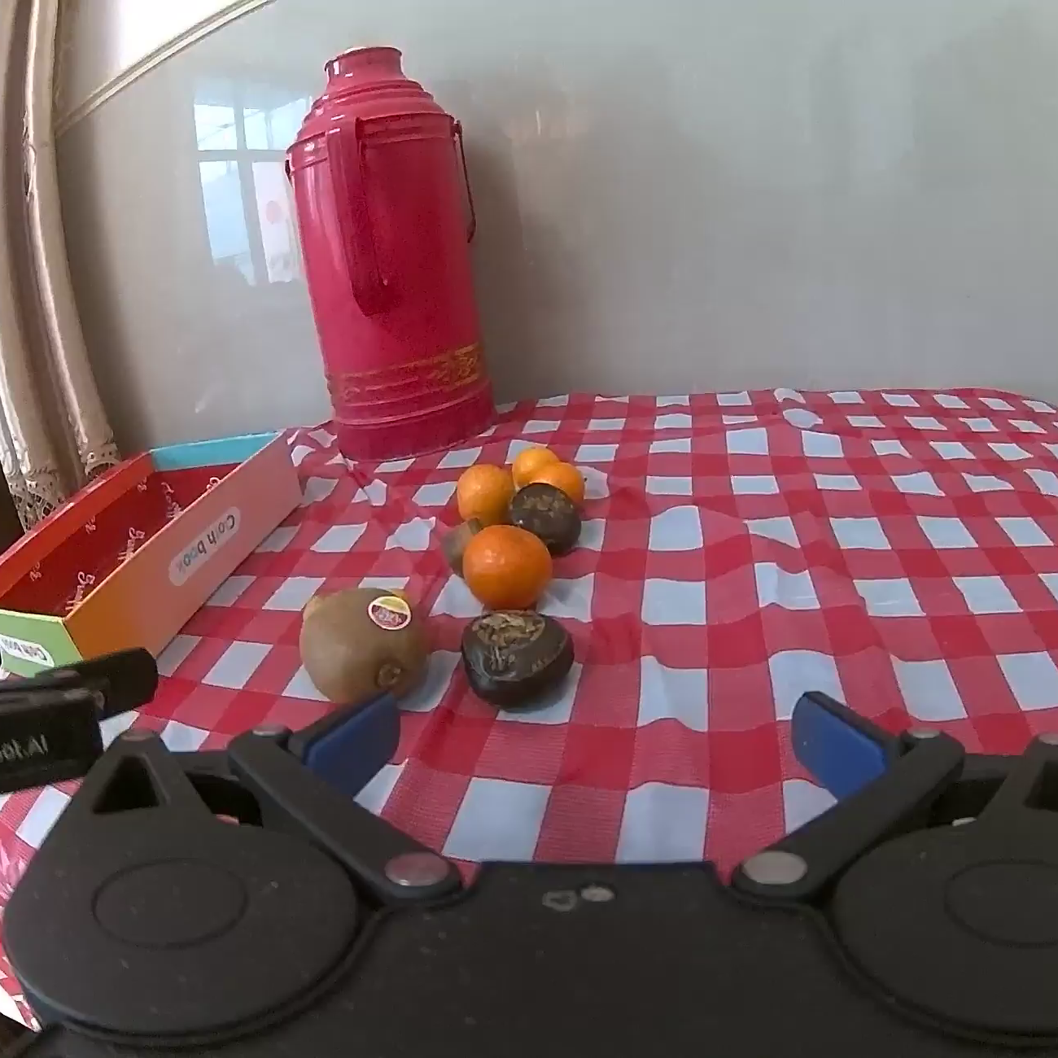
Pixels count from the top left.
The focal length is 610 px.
Question: If a sensor reports each object's distance from the lens in meters, which reading would be higher, the brown kiwi seen at [362, 640] or the tiny orange seen at [561, 475]?
Answer: The tiny orange.

Question: If I want to set a napkin beside the tiny orange seen at [561, 475] on the side away from the brown kiwi seen at [362, 640], which side of the tiny orange seen at [561, 475] is that in the image, left or right?
Answer: Right.

Question: If this photo were rotated 90 degrees counterclockwise, would the brown kiwi seen at [362, 640] end up below or above the tiny orange seen at [561, 475]?
Answer: Below.

Question: Would shoving the box seen at [105, 556] rightward bring it closer to the middle of the picture?
Answer: Yes.

Question: Suppose you list the objects from nearest to farthest relative to the camera. Is the brown kiwi seen at [362, 640] listed earlier than the tiny orange seen at [561, 475]?
Answer: Yes.

